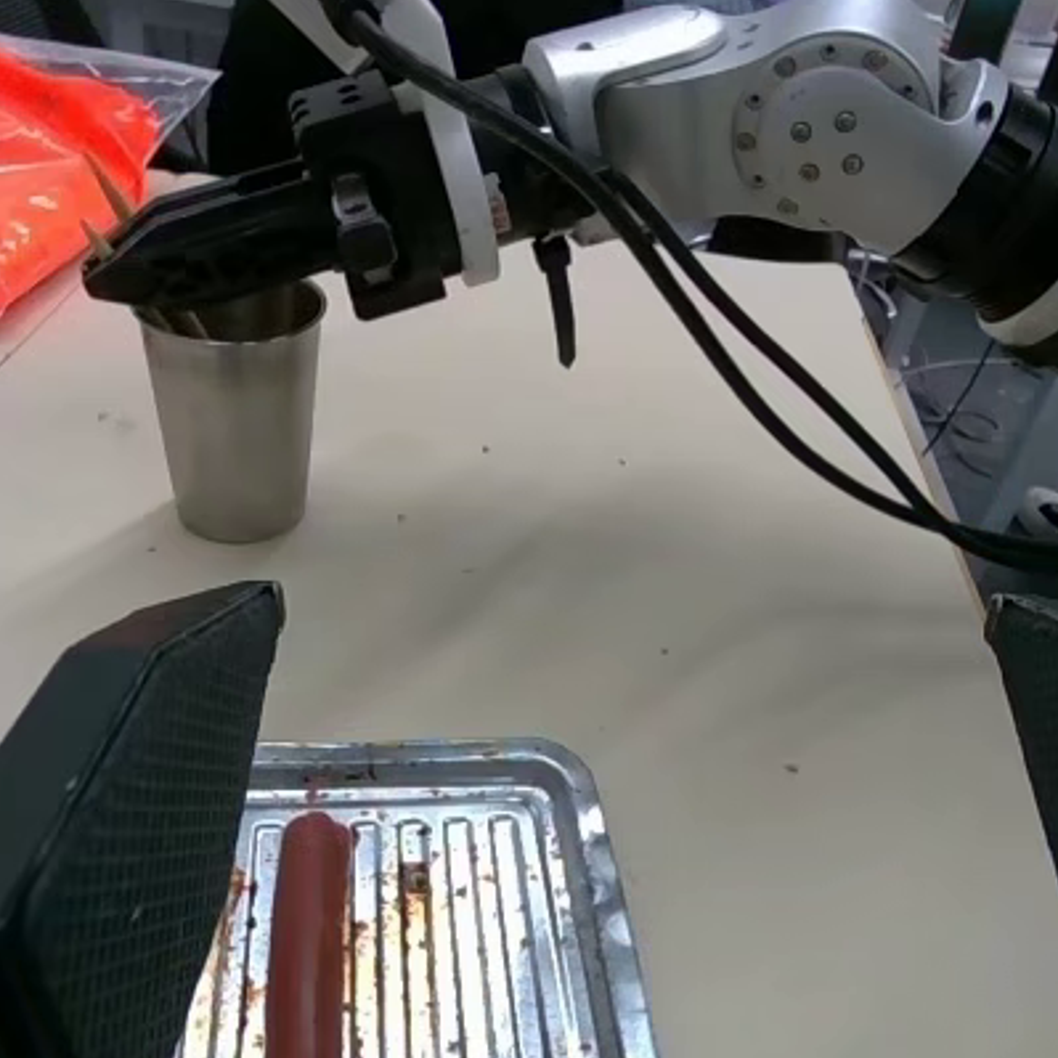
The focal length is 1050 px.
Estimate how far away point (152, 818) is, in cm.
7.2
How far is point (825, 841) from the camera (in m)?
0.297
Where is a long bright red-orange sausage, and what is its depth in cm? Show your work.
Location: (298, 995)
Endpoints: (267, 1001), (343, 1003)
Apparent size = sqrt((343 - 267)**2 + (1003 - 1001)**2) = 76 px
Actual size ~ 1.7 cm
Depth = focal length * actual size / apparent size = 1050 * 1.7 / 76 = 23.5 cm
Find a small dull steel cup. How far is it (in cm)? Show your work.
Location: (232, 409)
Endpoints: (163, 434), (314, 404)
Apparent size = sqrt((314 - 163)**2 + (434 - 404)**2) = 154 px
Actual size ~ 5.1 cm
Depth = focal length * actual size / apparent size = 1050 * 5.1 / 154 = 34.8 cm
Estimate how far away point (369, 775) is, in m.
0.286
